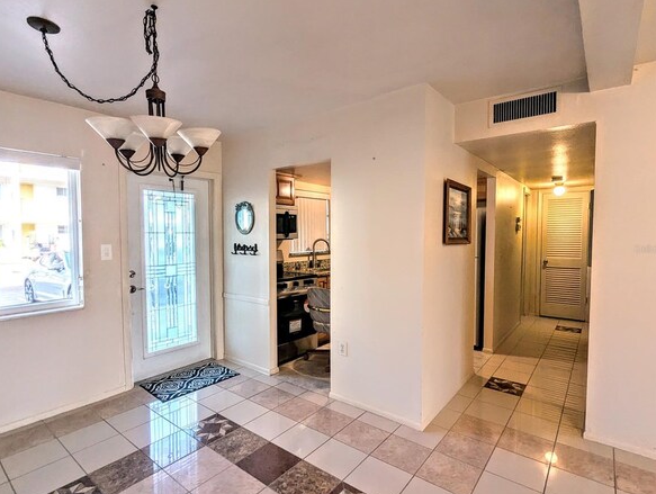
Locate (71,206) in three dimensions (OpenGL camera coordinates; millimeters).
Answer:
(-2108, 333, -2920)

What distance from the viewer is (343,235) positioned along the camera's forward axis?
3.07 m

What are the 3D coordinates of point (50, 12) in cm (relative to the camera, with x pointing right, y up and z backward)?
(-131, 110, -167)

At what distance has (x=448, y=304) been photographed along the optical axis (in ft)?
9.98

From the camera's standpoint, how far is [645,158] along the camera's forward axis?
90.7 inches

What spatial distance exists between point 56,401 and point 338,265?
250 cm

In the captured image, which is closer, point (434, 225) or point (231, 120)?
point (434, 225)

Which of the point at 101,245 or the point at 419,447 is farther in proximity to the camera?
the point at 101,245

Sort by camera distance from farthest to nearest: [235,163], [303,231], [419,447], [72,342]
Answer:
[303,231] → [235,163] → [72,342] → [419,447]

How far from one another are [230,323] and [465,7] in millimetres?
3529

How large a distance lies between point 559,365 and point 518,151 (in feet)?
7.65

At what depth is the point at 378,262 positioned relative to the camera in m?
2.84

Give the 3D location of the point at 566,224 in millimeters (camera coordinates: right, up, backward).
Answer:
(3808, 361, -5920)

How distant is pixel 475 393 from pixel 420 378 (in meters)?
0.95

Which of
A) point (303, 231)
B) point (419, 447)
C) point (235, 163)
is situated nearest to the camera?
point (419, 447)

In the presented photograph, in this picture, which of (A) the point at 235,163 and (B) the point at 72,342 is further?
(A) the point at 235,163

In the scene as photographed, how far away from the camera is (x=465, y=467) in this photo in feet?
7.27

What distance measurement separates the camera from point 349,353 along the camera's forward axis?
3.06 metres

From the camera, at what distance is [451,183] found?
2.95m

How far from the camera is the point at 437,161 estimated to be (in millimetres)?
2761

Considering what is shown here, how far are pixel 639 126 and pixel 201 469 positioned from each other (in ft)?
11.2

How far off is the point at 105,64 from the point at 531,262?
253 inches

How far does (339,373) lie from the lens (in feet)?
10.2
